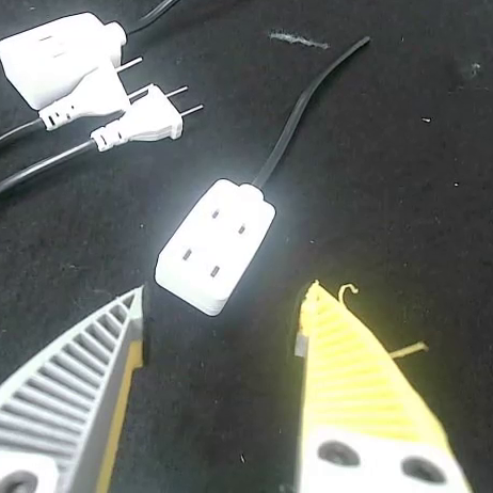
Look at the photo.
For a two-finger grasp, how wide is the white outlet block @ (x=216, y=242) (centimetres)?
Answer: 2.9
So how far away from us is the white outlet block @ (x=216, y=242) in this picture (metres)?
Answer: 0.180
